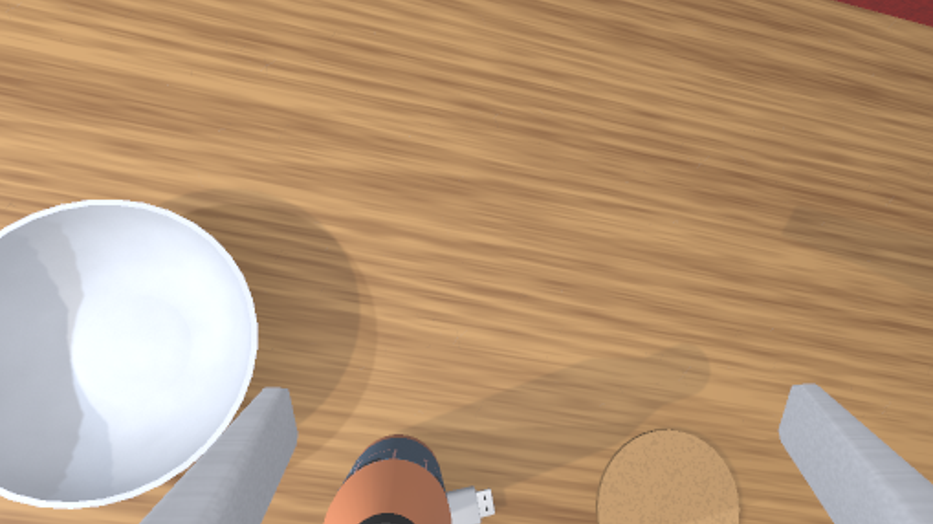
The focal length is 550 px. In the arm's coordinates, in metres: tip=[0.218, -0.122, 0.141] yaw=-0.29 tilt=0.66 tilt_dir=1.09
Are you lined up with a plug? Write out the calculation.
Plug: pixel (470, 506)
Where the gripper would land if lowered vertically: (459, 380)
Error right in the image: about 0.007 m
Error up in the image: about -0.071 m
Image right, in the arm's axes = (cos(yaw), sin(yaw)) = (cos(-0.29), sin(-0.29)) = (0.958, -0.286)
Image up, in the arm's axes = (-sin(yaw), cos(yaw)) = (0.286, 0.958)
Move = error right * image right + error up * image up = 0.007 * (0.958, -0.286) + (-0.071) * (0.286, 0.958) = (-0.014, -0.070) m
Target = tip + move = (0.218, -0.122) + (-0.014, -0.070) = (0.204, -0.192) m
Length of the move = sqrt((-0.014)^2 + (-0.070)^2) = 0.071 m
Lined up (within 0.02 m)? 0.071 >= 0.02, so no
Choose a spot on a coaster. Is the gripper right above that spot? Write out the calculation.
Coaster: pixel (668, 508)
Where the gripper would land if lowered vertically: (459, 380)
Error right in the image: about 0.130 m
Error up in the image: about -0.079 m
Image right, in the arm's axes = (cos(yaw), sin(yaw)) = (cos(-0.29), sin(-0.29)) = (0.958, -0.286)
Image up, in the arm's axes = (-sin(yaw), cos(yaw)) = (0.286, 0.958)
Move = error right * image right + error up * image up = 0.130 * (0.958, -0.286) + (-0.079) * (0.286, 0.958) = (0.102, -0.113) m
Target = tip + move = (0.218, -0.122) + (0.102, -0.113) = (0.320, -0.235) m
Length of the move = sqrt(0.102^2 + (-0.113)^2) = 0.152 m
Lined up (within 0.02 m)? 0.152 >= 0.02, so no
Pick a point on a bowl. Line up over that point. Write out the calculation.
Bowl: pixel (87, 354)
Where the gripper would land if lowered vertically: (459, 380)
Error right in the image: about -0.205 m
Error up in the image: about 0.016 m
Image right, in the arm's axes = (cos(yaw), sin(yaw)) = (cos(-0.29), sin(-0.29)) = (0.958, -0.286)
Image up, in the arm's axes = (-sin(yaw), cos(yaw)) = (0.286, 0.958)
Move = error right * image right + error up * image up = -0.205 * (0.958, -0.286) + 0.016 * (0.286, 0.958) = (-0.192, 0.074) m
Target = tip + move = (0.218, -0.122) + (-0.192, 0.074) = (0.026, -0.048) m
Length of the move = sqrt((-0.192)^2 + 0.074^2) = 0.206 m
Lined up to begin with (within 0.02 m)? 0.206 >= 0.02, so no
